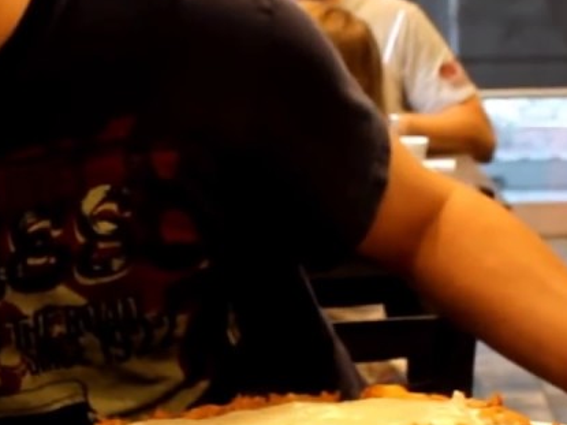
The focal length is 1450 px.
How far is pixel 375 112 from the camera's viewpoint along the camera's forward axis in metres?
1.60

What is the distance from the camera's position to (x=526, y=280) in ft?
4.91

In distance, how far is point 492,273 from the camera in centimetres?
151

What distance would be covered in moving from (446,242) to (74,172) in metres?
0.40

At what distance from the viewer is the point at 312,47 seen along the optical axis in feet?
5.16

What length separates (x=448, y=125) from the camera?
4.66 metres

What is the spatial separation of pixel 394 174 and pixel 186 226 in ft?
0.76

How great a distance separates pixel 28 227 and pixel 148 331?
0.17m

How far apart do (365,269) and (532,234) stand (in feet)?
5.12

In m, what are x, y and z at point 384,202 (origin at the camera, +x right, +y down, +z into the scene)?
(0.11, -0.01, 1.56)

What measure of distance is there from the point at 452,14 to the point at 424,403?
21.1 feet

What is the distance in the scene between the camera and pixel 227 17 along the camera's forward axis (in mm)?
1530

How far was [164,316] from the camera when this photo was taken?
4.97 feet

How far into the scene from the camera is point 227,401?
1.56m

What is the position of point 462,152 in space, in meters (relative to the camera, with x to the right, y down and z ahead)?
(0.57, -0.19, 4.70)

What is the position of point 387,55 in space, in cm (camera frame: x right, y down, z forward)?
(34, -52, 490)

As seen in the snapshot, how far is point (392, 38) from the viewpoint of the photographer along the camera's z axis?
494cm
